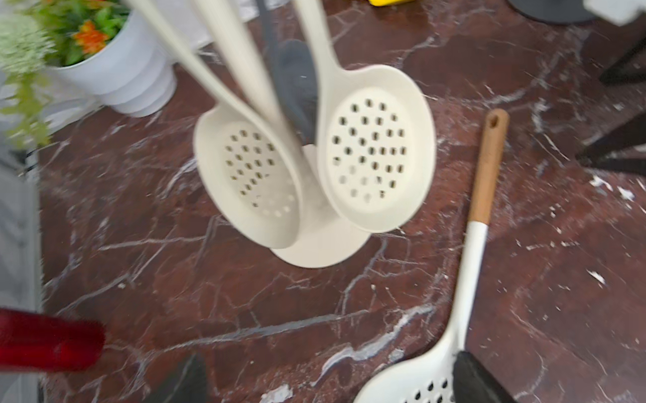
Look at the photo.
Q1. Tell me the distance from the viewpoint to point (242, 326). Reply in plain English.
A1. The image puts point (242, 326) at a depth of 0.345 metres.

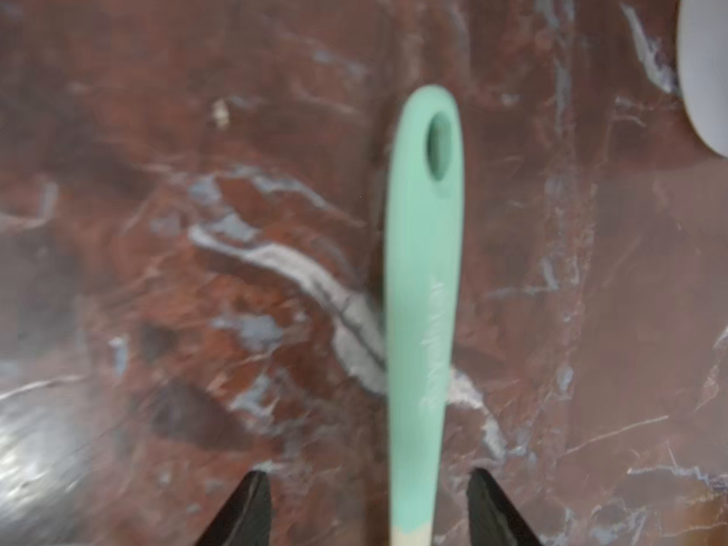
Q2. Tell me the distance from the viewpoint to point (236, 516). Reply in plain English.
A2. The image puts point (236, 516) at a depth of 0.077 metres.

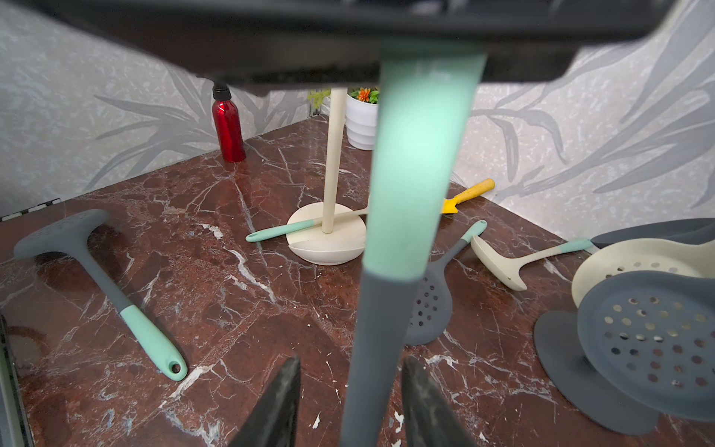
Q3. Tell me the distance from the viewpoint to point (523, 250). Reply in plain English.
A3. The image puts point (523, 250) at a depth of 0.468 metres.

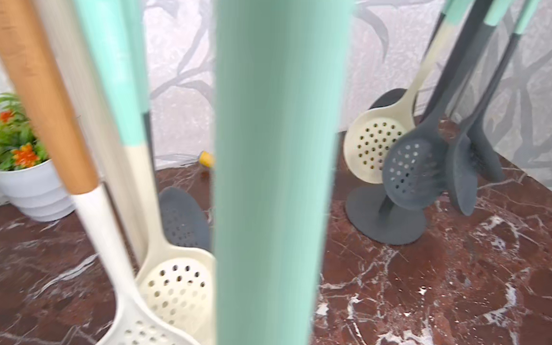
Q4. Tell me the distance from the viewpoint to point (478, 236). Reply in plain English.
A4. The image puts point (478, 236) at a depth of 0.578 metres.

